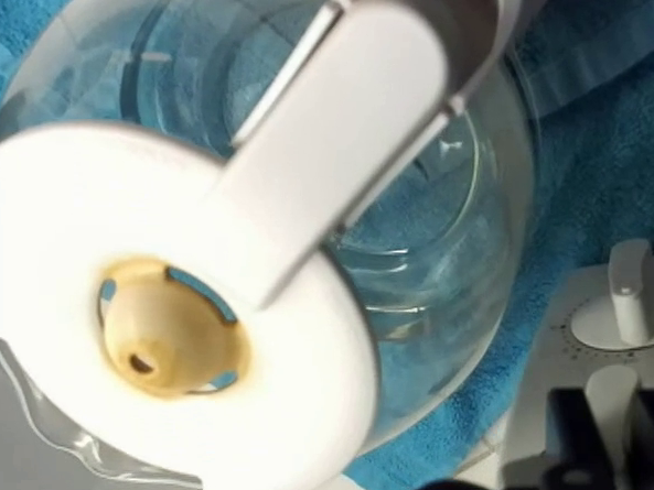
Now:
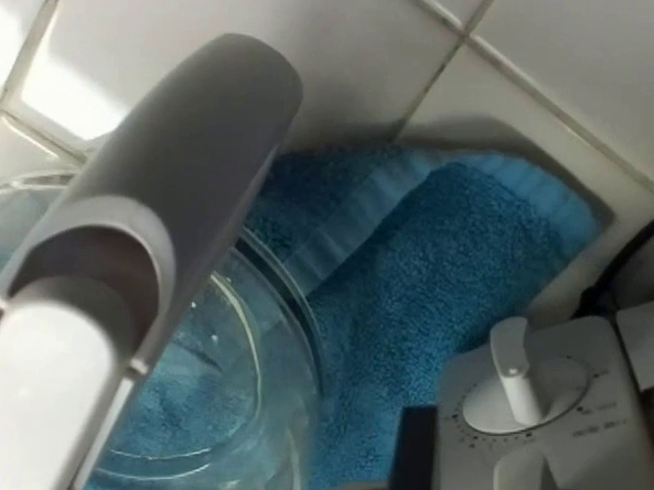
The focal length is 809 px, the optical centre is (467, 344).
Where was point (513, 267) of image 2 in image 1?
out of view
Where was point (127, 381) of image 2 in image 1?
[442, 117]
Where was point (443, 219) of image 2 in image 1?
out of view
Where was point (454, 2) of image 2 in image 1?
out of view
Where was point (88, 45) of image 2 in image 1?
out of view
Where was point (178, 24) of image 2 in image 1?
out of view
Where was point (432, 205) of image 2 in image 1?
out of view
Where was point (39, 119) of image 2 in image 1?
out of view
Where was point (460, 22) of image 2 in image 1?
out of view
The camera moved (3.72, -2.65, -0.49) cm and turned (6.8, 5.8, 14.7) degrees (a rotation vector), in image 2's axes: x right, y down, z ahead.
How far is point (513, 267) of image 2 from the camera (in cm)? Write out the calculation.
Same point in image 1: out of view, so can't triangulate
Depth ≈ 29.0 cm
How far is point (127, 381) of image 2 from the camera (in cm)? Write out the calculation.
Same point in image 1: (442, 117)
Lens distortion: small
Corrected for the turn = (442, 117) rotated by (-6.8, -5.8, -14.7) degrees = (318, 239)
Disparity in x = 318 - 127 = 191 px
Pixels from centre = 318 - 467 = -149 px
Depth = (focal length * move right - pixels from centre * move ahead) / disparity = (809 * 3.72 - (-149) * (-0.49)) / 191 = (3009.48 - 73.01) / 191 = 2936.47 / 191 = 15.4 cm
